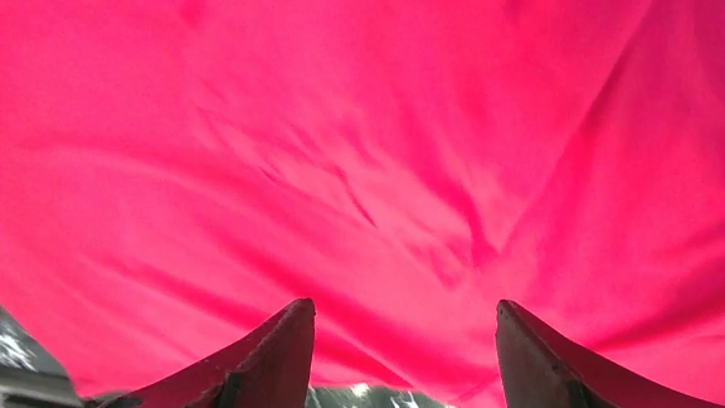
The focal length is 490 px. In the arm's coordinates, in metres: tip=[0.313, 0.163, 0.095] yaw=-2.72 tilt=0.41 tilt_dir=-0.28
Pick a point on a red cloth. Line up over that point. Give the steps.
Red cloth: at (404, 131)
Spot straight below the gripper: (464, 185)
Error right in the picture ≈ -0.026 m
Error up in the picture ≈ 0.023 m
Picture right, in the arm's axes = (cos(yaw), sin(yaw)) = (cos(-2.72), sin(-2.72)) = (-0.912, -0.409)
Picture up, in the arm's axes = (-sin(yaw), cos(yaw)) = (0.409, -0.912)
Move = error right · picture right + error up · picture up = -0.026 · (-0.912, -0.409) + 0.023 · (0.409, -0.912) = (0.033, -0.010) m
New position = tip + move = (0.313, 0.163) + (0.033, -0.010) = (0.346, 0.153) m
Length of the move = √(0.033² + (-0.010)²) = 0.034 m
Lined up before the move (within 0.02 m)? 0.034 ≥ 0.02, so no
